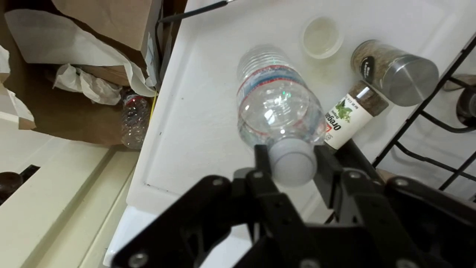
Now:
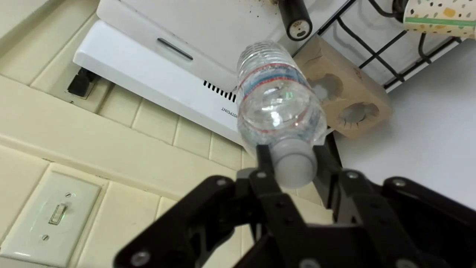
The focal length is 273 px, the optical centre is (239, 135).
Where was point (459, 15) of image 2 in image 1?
out of view
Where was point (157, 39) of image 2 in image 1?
hidden
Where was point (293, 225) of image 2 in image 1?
on the gripper
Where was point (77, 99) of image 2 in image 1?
out of view
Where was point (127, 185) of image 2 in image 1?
out of view
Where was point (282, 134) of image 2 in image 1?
moved
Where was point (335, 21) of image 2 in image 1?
[393, 145]
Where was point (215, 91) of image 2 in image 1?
hidden
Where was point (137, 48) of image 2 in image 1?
hidden
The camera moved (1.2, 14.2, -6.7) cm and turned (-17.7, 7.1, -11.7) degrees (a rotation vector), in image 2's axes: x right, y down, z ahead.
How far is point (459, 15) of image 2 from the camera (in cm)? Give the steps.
Match in image 1: out of view, so can't triangulate
Estimated depth ≈ 41.5 cm
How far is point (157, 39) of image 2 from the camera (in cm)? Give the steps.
Match in image 1: hidden, so can't triangulate
Estimated depth ≈ 51.0 cm
